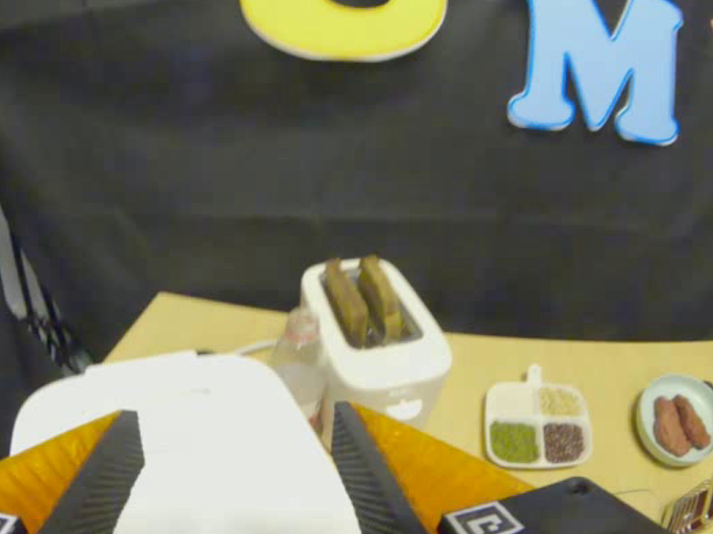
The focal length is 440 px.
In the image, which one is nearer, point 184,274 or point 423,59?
point 423,59

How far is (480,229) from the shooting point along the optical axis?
0.732 metres

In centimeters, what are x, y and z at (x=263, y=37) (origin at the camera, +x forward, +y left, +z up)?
(54.3, 11.6, 38.0)

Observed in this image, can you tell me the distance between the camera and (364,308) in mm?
511

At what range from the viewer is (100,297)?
840 mm

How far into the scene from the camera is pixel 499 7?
52.5cm

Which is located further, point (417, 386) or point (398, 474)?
point (417, 386)

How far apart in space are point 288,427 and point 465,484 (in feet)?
1.016

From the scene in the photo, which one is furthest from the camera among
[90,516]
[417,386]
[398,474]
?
[417,386]

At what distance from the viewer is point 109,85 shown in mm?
563

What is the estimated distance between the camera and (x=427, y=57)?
0.570m

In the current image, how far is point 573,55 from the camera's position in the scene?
55.4 centimetres

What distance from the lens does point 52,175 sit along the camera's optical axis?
0.653 metres

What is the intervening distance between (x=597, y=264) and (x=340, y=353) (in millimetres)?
598

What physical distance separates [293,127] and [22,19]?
1.788 feet

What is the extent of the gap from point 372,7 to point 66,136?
583 millimetres

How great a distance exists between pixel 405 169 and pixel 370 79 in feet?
0.549

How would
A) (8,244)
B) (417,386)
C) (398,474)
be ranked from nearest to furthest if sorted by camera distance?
1. (398,474)
2. (417,386)
3. (8,244)

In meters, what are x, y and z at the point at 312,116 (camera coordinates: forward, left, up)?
(0.619, 0.058, 0.257)

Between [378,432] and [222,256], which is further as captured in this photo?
[222,256]

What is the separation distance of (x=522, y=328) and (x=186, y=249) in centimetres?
70.4

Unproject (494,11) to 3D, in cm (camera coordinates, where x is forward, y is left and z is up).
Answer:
(52.9, -24.0, 41.4)

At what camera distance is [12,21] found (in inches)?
18.13
